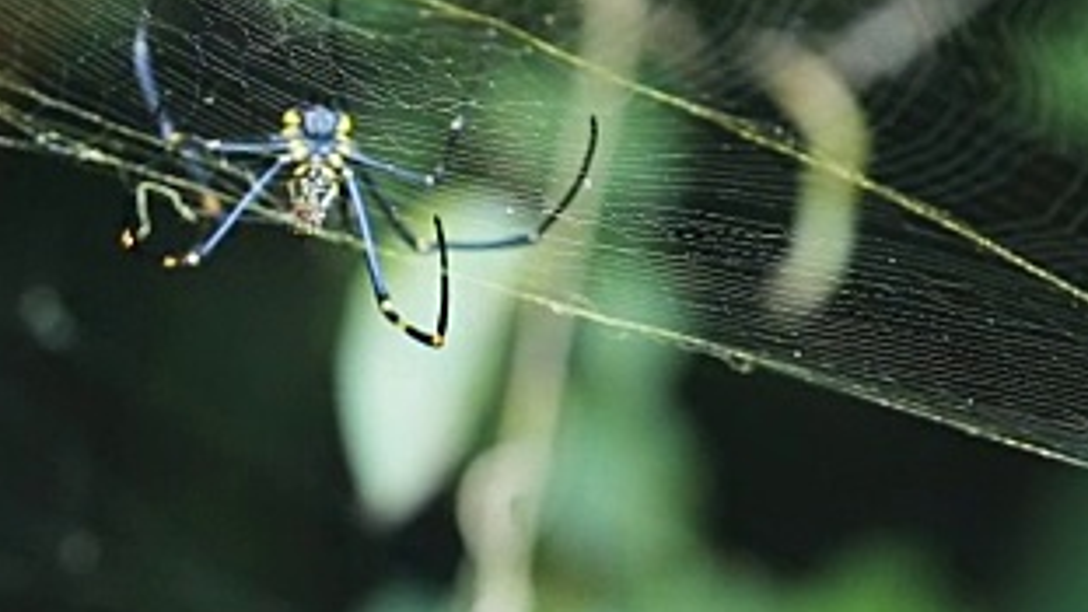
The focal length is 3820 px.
Q: Depth ordering question: the spot at pixel (648, 547) in front of the spider at (316, 173) relative to the camera?
A: No
Q: Hey, which is nearer the camera, the spot at pixel (1012, 148) or the spot at pixel (544, 218)?
A: spot at pixel (544, 218)
Q: What distance is the spot at pixel (557, 218) from the camera at (meters)? Digits only.
A: 0.605
